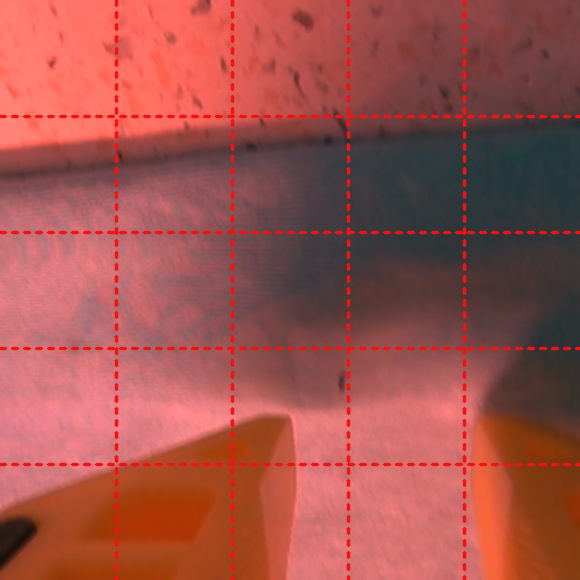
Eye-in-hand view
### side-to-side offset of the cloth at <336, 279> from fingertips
6 mm left.

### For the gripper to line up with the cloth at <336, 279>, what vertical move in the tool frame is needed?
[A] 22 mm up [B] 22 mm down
A

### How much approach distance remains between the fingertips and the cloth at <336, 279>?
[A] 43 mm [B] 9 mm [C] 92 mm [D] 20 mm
B

